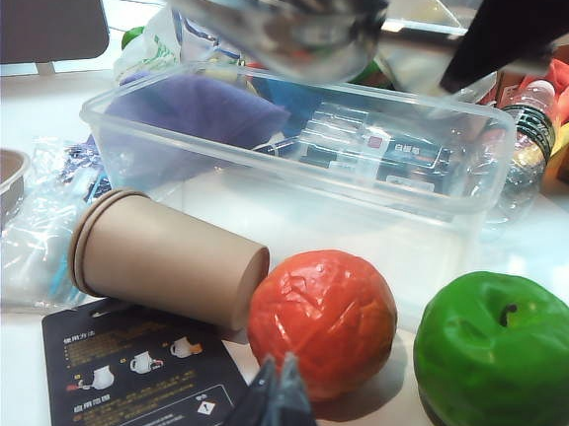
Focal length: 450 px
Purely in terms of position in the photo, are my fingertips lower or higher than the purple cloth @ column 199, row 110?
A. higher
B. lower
B
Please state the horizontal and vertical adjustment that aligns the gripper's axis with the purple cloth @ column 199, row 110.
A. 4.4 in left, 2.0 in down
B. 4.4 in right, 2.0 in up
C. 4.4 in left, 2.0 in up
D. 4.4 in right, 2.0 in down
A
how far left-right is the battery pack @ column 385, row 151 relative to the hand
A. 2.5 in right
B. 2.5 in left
A
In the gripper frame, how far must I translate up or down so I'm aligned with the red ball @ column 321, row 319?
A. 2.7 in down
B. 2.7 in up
A
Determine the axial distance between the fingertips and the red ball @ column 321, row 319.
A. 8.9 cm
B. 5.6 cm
A
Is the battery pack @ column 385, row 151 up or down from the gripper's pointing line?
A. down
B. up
A
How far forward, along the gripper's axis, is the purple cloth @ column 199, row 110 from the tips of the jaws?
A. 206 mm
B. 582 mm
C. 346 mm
C
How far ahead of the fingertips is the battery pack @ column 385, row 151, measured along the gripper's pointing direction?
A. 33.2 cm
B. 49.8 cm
A
